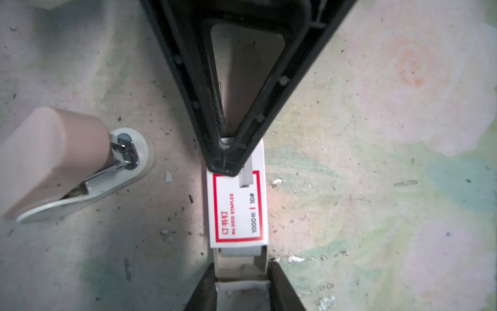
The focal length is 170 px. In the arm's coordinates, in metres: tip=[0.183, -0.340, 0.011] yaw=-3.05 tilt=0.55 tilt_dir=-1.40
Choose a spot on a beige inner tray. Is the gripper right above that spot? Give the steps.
Beige inner tray: at (242, 269)
Where the gripper would land: (240, 270)
Gap right in the picture ≈ 0.001 m
Gap up in the picture ≈ 0.000 m
Picture right, in the arm's axes = (cos(yaw), sin(yaw)) = (cos(-3.05), sin(-3.05)) = (-0.996, -0.091)
Picture up, in the arm's axes = (-sin(yaw), cos(yaw)) = (0.091, -0.996)
Move = gap right × picture right + gap up × picture up = 0.001 × (-0.996, -0.091) + 0.000 × (0.091, -0.996) = (-0.001, 0.000) m
New position = tip + move = (0.183, -0.340) + (-0.001, 0.000) = (0.182, -0.340) m
Distance to move = √((-0.001)² + 0.000²) = 0.001 m
Lined up (within 0.02 m)? 0.001 < 0.02, so yes
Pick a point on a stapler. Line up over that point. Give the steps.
Stapler: at (67, 166)
Where the gripper would land: (240, 270)
Gap right in the picture ≈ -0.059 m
Gap up in the picture ≈ 0.050 m
Picture right, in the arm's axes = (cos(yaw), sin(yaw)) = (cos(-3.05), sin(-3.05)) = (-0.996, -0.091)
Picture up, in the arm's axes = (-sin(yaw), cos(yaw)) = (0.091, -0.996)
Move = gap right × picture right + gap up × picture up = -0.059 × (-0.996, -0.091) + 0.050 × (0.091, -0.996) = (0.063, -0.044) m
New position = tip + move = (0.183, -0.340) + (0.063, -0.044) = (0.246, -0.384) m
Distance to move = √(0.063² + (-0.044)²) = 0.077 m
Already lined up (within 0.02 m)? 0.077 ≥ 0.02, so no
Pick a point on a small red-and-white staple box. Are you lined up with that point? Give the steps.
Small red-and-white staple box: at (236, 207)
Where the gripper would land: (240, 270)
Gap right in the picture ≈ -0.001 m
Gap up in the picture ≈ 0.032 m
Picture right, in the arm's axes = (cos(yaw), sin(yaw)) = (cos(-3.05), sin(-3.05)) = (-0.996, -0.091)
Picture up, in the arm's axes = (-sin(yaw), cos(yaw)) = (0.091, -0.996)
Move = gap right × picture right + gap up × picture up = -0.001 × (-0.996, -0.091) + 0.032 × (0.091, -0.996) = (0.004, -0.032) m
New position = tip + move = (0.183, -0.340) + (0.004, -0.032) = (0.187, -0.372) m
Distance to move = √(0.004² + (-0.032)²) = 0.032 m
Lined up (within 0.02 m)? 0.032 ≥ 0.02, so no
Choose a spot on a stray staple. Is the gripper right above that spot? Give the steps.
Stray staple: at (404, 183)
Where the gripper would land: (240, 270)
Gap right in the picture ≈ 0.092 m
Gap up in the picture ≈ 0.043 m
Picture right, in the arm's axes = (cos(yaw), sin(yaw)) = (cos(-3.05), sin(-3.05)) = (-0.996, -0.091)
Picture up, in the arm's axes = (-sin(yaw), cos(yaw)) = (0.091, -0.996)
Move = gap right × picture right + gap up × picture up = 0.092 × (-0.996, -0.091) + 0.043 × (0.091, -0.996) = (-0.088, -0.051) m
New position = tip + move = (0.183, -0.340) + (-0.088, -0.051) = (0.095, -0.391) m
Distance to move = √((-0.088)² + (-0.051)²) = 0.102 m
Lined up (within 0.02 m)? 0.102 ≥ 0.02, so no
